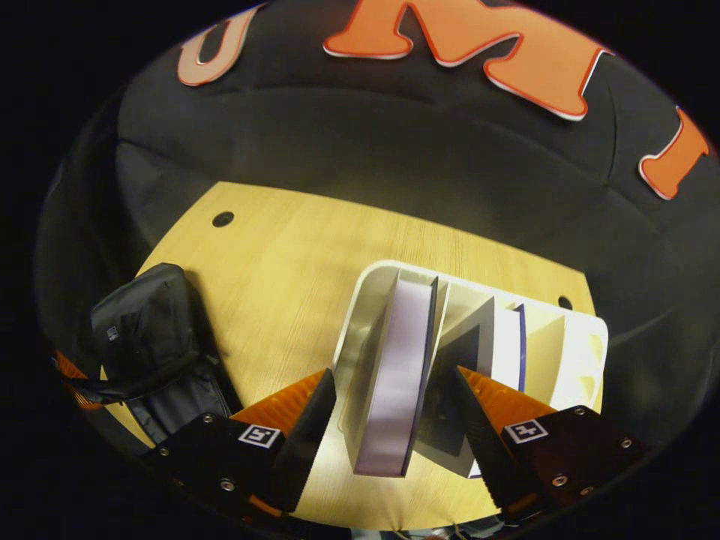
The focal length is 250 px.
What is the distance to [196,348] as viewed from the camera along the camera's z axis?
0.25 meters

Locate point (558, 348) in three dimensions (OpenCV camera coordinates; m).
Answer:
(0.220, 0.099, 0.190)

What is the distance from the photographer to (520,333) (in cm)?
13.6

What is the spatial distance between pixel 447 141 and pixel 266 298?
40.5 centimetres

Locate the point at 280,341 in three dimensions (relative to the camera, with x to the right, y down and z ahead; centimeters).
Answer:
(-12.4, 12.1, 34.0)

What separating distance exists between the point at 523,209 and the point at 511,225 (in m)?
0.06

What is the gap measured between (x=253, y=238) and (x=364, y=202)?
25.6 cm

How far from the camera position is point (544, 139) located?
0.22 metres

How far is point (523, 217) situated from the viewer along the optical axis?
382 millimetres

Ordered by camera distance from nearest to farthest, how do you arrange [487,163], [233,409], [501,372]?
[501,372] → [233,409] → [487,163]

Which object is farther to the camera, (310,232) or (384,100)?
(310,232)

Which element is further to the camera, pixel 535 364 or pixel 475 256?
pixel 475 256

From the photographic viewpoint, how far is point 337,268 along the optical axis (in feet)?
1.42

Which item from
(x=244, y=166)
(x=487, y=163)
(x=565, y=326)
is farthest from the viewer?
(x=244, y=166)

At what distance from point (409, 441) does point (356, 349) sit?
0.779ft

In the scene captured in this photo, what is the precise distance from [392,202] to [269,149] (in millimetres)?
297

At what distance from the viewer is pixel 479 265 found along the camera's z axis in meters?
0.46

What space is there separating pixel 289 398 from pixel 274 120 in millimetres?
474

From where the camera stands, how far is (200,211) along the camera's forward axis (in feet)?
1.71

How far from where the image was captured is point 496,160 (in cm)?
29.7

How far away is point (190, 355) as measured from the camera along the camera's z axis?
9.42 inches

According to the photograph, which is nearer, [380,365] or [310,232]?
[380,365]

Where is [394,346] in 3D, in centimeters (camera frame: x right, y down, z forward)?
(2.0, 5.2, 13.8)
